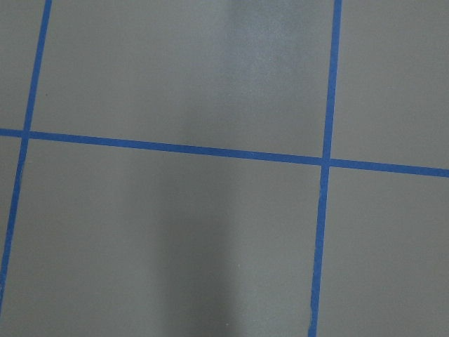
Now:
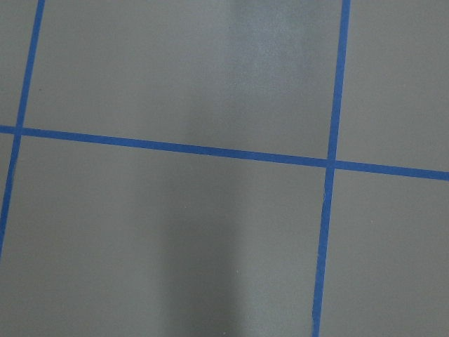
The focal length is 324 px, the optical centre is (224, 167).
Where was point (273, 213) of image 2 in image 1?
[271, 209]
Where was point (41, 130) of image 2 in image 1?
[48, 133]
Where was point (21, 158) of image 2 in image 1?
[28, 160]
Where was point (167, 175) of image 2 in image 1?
[170, 174]
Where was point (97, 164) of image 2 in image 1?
[103, 165]
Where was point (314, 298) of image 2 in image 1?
[312, 289]
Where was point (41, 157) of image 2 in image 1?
[48, 159]
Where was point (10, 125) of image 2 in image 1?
[17, 129]
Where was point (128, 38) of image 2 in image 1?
[131, 44]
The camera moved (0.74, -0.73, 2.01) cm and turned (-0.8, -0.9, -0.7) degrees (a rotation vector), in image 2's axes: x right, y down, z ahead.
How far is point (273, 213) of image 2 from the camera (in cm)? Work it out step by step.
Same point in image 1: (271, 209)
Lens distortion: small
With the camera's turn undone = (271, 209) rotated by (0.8, 0.9, 0.7) degrees = (276, 205)
Disparity in y = 205 − 213 = -8 px, too small to triangulate
Estimated depth ≈ 39.9 cm
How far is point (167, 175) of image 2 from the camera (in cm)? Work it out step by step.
Same point in image 1: (170, 174)
Lens distortion: small
With the camera's turn undone = (170, 174) rotated by (0.8, 0.9, 0.7) degrees = (175, 169)
Disparity in x = 175 − 167 = 8 px, too small to triangulate
Estimated depth ≈ 41.2 cm
